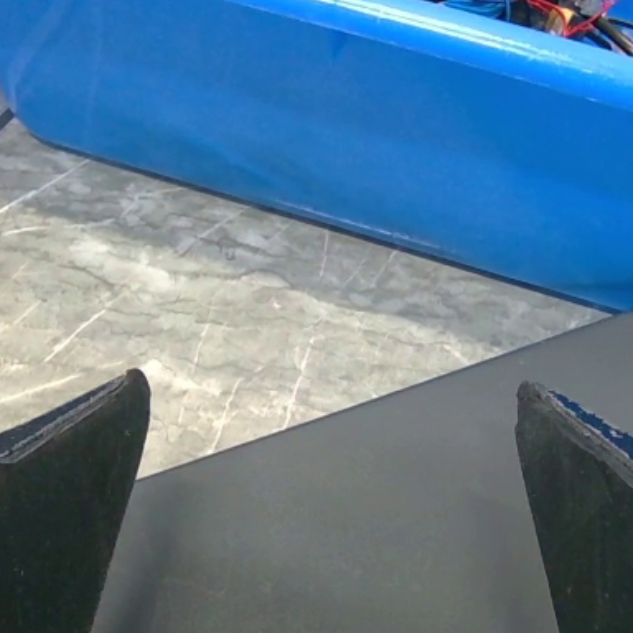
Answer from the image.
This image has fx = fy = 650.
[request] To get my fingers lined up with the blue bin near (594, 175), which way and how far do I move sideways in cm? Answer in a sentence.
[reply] The lateral move that lines the hand up with the blue bin is 8.7 cm right.
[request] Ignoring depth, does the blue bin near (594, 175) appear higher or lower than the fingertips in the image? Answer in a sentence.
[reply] The blue bin near (594, 175) is higher in the image.
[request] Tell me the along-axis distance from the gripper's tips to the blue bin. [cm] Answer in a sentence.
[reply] The remaining forward travel before the fingers are even with the blue bin is 9.8 cm.
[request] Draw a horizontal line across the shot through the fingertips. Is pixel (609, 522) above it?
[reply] No.
